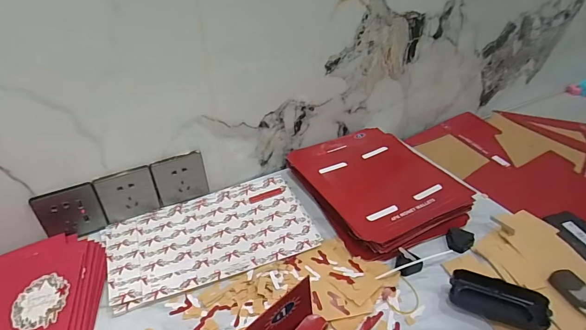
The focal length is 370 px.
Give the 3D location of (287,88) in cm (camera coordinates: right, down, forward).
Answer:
(-1.0, -13.6, 64.7)

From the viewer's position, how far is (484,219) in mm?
592

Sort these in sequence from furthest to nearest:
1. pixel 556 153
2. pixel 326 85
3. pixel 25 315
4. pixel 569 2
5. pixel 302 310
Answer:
pixel 569 2
pixel 556 153
pixel 326 85
pixel 25 315
pixel 302 310

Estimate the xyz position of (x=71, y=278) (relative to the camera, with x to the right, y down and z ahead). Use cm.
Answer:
(-29.1, 14.9, 48.0)

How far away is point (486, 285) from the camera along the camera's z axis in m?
0.482

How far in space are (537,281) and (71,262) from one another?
0.646 metres

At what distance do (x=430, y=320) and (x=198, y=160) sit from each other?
1.398 feet

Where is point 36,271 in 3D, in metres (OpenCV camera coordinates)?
(-0.354, 0.147, 0.503)

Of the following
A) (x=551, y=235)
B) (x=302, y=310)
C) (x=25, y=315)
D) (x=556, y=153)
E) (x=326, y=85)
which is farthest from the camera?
(x=556, y=153)

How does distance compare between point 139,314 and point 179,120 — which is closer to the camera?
point 139,314

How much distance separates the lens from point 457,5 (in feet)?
2.422

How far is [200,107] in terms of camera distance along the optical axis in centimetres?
58.7

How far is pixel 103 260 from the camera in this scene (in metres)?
0.520

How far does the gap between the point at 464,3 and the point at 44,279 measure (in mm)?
873

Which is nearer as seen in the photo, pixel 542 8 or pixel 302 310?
pixel 302 310

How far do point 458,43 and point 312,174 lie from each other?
17.80 inches

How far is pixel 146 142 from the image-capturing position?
0.570 meters

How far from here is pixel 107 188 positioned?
573mm

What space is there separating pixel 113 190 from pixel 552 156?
88.9 centimetres

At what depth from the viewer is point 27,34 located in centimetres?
43.3

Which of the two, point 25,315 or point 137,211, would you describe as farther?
point 137,211

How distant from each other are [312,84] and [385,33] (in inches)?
6.61

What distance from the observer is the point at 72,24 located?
0.449m
